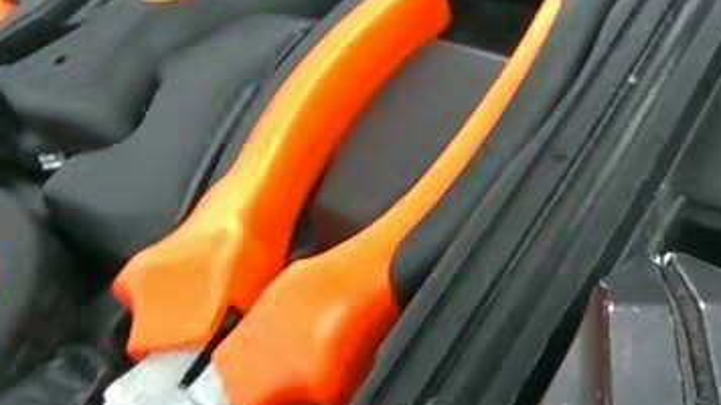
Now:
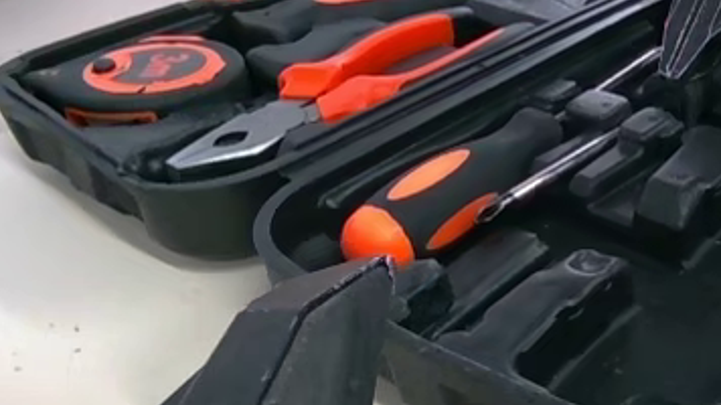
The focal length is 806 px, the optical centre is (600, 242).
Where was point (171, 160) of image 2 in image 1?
out of view
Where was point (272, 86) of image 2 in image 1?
[113, 278]
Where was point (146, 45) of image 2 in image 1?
out of view
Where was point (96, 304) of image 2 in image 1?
out of view
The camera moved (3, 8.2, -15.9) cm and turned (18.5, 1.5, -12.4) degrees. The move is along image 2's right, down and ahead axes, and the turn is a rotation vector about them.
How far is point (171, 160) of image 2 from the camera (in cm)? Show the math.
In image 1: out of view, so can't triangulate
Depth ≈ 22.3 cm
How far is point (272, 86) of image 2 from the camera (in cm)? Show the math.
In image 1: (113, 278)
Lens distortion: too large to triangulate
Depth ≈ 27.7 cm
